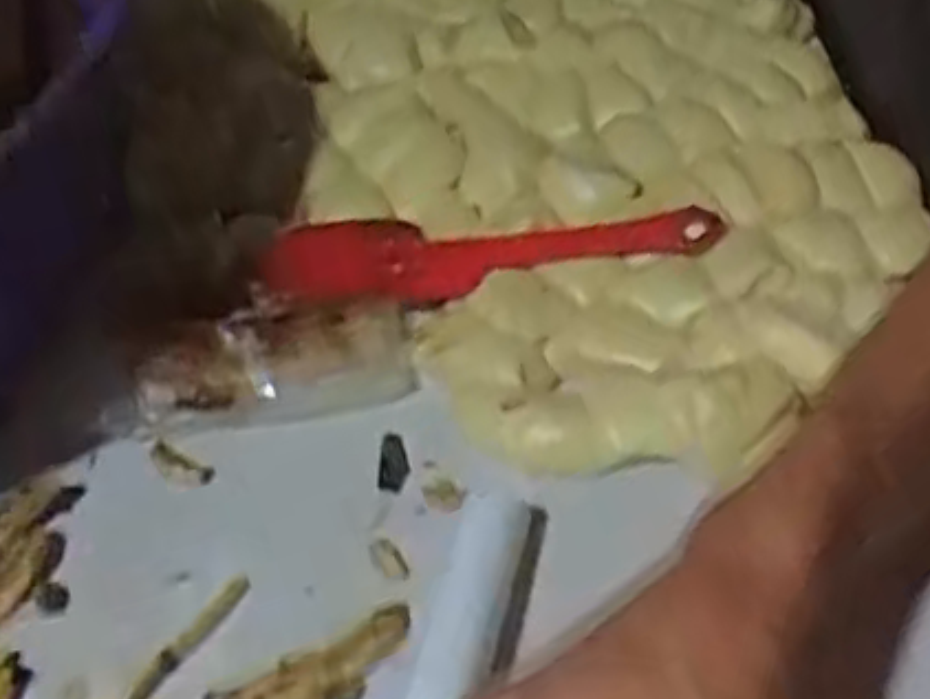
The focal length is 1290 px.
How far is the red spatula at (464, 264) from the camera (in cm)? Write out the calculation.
Endpoints: (259, 264), (706, 249)
Physical span ≈ 20.1 cm
Span in pixels = √((706 - 259)² + (264 - 249)²) = 447 px
Distance = focal length × physical span / span in pixels = 1290 × 20.1 / 447 = 58.0 cm
